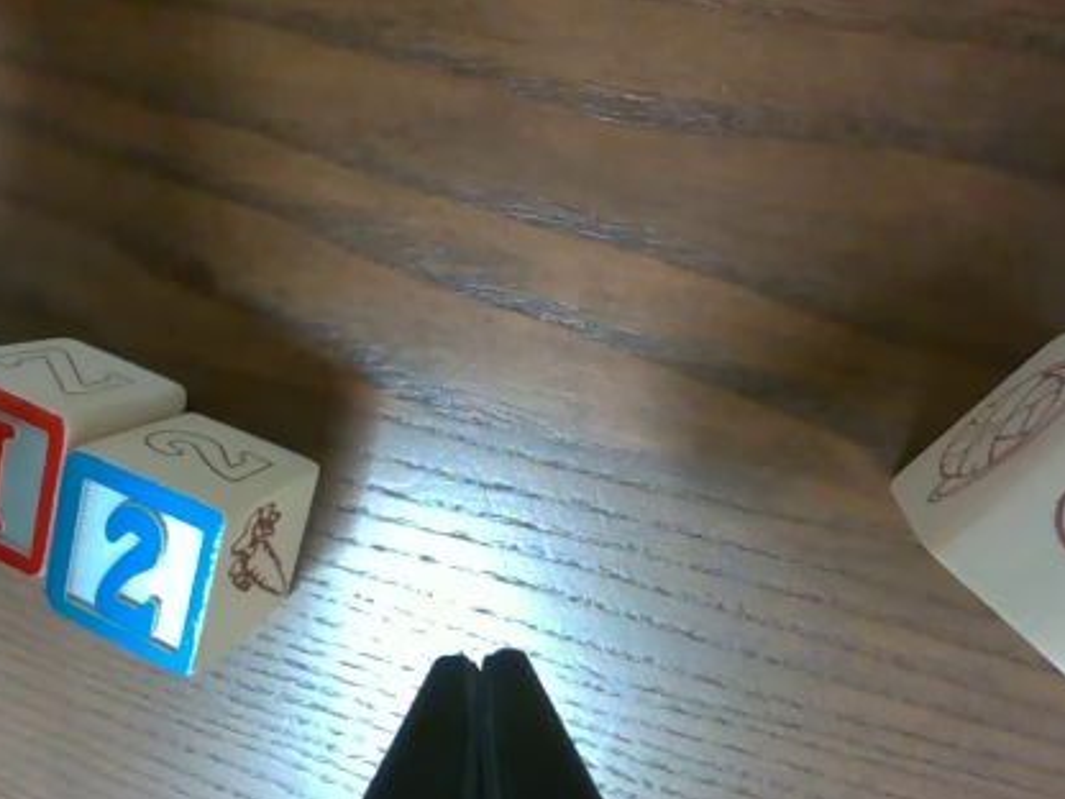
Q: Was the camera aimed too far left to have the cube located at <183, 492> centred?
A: No
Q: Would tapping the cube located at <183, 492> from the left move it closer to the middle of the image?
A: Yes
